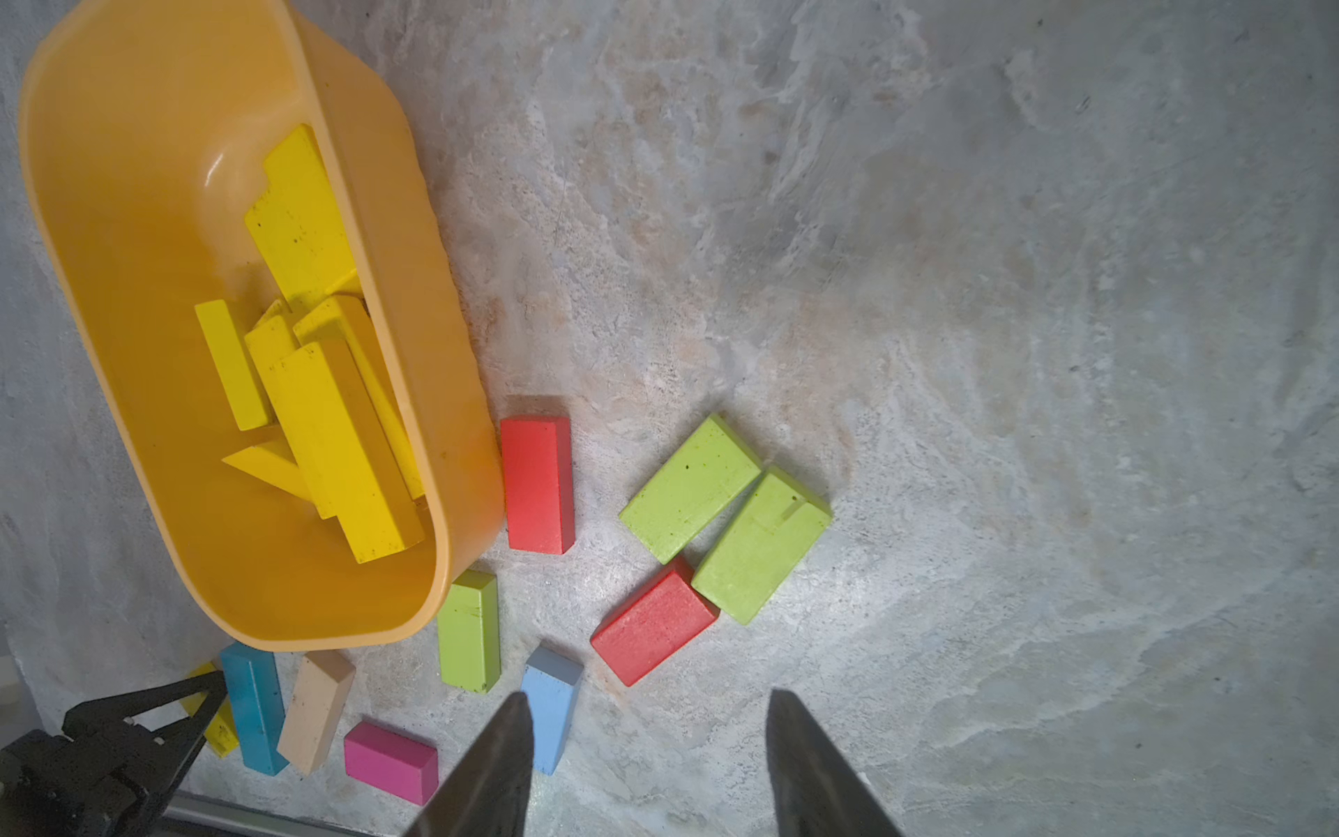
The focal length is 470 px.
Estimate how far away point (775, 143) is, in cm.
17.8
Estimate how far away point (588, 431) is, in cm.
22.3
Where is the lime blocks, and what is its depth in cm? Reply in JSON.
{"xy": [688, 486], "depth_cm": 19.8}
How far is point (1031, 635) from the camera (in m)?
0.187
